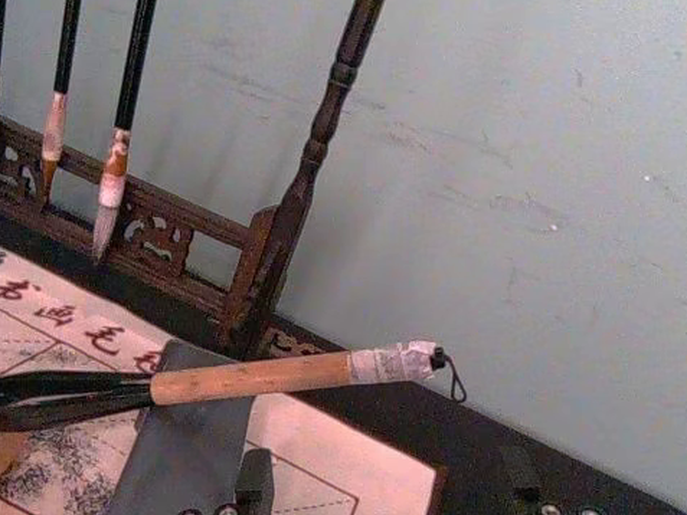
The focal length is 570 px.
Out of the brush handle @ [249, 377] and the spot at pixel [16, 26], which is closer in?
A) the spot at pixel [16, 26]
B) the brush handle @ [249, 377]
B
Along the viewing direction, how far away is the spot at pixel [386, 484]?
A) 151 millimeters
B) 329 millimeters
B
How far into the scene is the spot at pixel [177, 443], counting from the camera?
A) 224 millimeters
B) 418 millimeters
A
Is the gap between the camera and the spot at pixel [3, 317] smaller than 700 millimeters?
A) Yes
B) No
A
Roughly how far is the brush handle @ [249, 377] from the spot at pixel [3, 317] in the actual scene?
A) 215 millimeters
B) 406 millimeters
A
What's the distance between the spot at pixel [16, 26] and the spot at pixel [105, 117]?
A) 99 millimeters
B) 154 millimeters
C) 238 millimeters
A
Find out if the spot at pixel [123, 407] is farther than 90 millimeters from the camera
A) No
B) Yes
B
